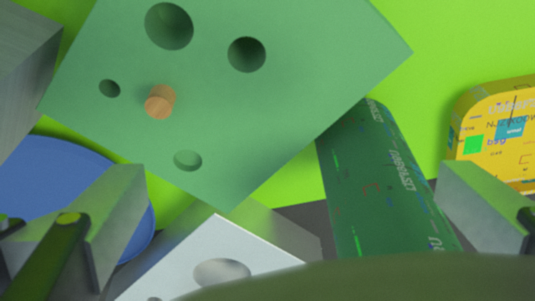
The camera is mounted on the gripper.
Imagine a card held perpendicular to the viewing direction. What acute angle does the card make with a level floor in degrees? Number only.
38
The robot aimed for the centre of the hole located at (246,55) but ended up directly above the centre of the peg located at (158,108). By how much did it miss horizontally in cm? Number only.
4.7
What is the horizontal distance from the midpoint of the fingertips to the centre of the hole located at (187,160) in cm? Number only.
7.6
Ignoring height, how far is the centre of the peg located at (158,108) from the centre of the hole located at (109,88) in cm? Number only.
2.6
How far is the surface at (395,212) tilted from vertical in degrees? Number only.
0
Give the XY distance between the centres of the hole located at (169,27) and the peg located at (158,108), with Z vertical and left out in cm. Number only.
3.5
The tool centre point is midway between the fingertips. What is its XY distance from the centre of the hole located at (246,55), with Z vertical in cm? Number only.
1.7
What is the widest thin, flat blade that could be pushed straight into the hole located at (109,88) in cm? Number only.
1.0
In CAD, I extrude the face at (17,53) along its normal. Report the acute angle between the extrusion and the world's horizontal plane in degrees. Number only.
0
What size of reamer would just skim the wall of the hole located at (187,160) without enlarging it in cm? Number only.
1.6
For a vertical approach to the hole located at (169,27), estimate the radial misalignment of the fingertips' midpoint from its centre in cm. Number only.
5.3
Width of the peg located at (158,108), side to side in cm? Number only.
1.2
